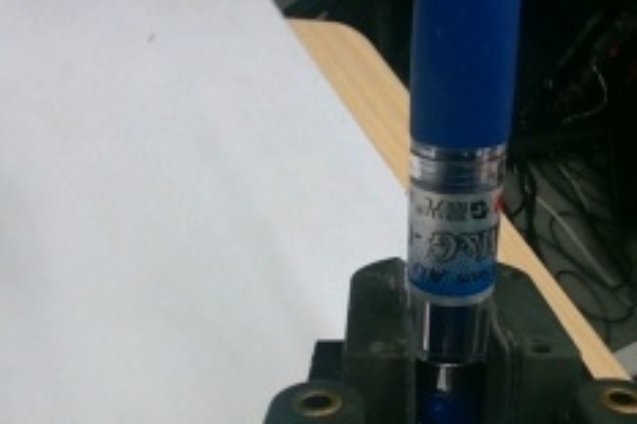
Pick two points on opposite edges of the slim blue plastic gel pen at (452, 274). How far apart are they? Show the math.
Actual size ≈ 1.2 cm
Edges: (409, 272), (494, 276)
Size in pixels = sqrt((494 - 409)^2 + (276 - 272)^2) = 85 px
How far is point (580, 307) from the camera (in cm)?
144.2
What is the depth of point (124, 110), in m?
0.304
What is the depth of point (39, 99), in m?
0.284
